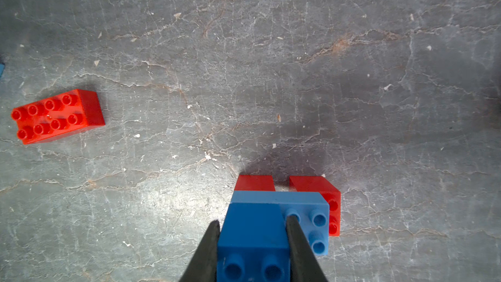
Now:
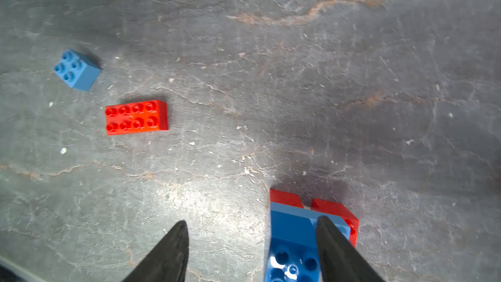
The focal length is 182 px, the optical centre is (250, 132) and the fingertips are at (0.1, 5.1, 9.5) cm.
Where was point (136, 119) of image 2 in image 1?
[54, 118]
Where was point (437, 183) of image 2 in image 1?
[422, 128]
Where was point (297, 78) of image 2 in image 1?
[249, 34]
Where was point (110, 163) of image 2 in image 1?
[42, 178]
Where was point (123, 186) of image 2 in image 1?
[64, 203]
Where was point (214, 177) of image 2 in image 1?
[171, 171]
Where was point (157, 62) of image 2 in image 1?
[75, 43]
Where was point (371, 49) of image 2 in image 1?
out of view
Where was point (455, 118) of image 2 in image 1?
[434, 51]
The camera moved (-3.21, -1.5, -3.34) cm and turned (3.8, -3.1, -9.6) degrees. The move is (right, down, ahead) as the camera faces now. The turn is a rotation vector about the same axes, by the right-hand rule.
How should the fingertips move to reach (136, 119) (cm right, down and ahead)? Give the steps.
Same point in image 1: (54, 118)
Lens distortion: small
Without the rotation = (54, 118) rotated by (-3.8, 3.1, 9.6) degrees = (79, 101)
Parallax in x = 79 - 136 = -57 px
Pixels from centre = 79 - 250 = -171 px
Depth = (focal length * move right - pixels from centre * move ahead) / parallax = (182 * (-3.21) - (-171) * (-3.34)) / (-57) = (-584.22 - 571.14) / (-57) = -1155.36 / (-57) = 20.3 cm
Right of the camera ≈ -12.7 cm
Down from the camera ≈ -1.3 cm
Offset = (right, down, depth) - fingertips = (-12.7, -1.3, 20.3) - (0.1, 5.1, 9.5) = (-12.8, -6.4, 10.8) cm
Would closing now pinch that exact spot? no
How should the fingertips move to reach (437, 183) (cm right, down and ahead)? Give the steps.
Same point in image 1: (422, 128)
Lens distortion: small, but non-square pixels can throw off triangulation
Depth by eye ≈ 19.2 cm
Right of the camera ≈ 19.8 cm
Down from the camera ≈ 5.1 cm
Offset = (right, down, depth) - fingertips = (19.8, 5.1, 19.2) - (0.1, 5.1, 9.5) = (19.7, 0.0, 9.7) cm
Would closing now pinch that exact spot? no
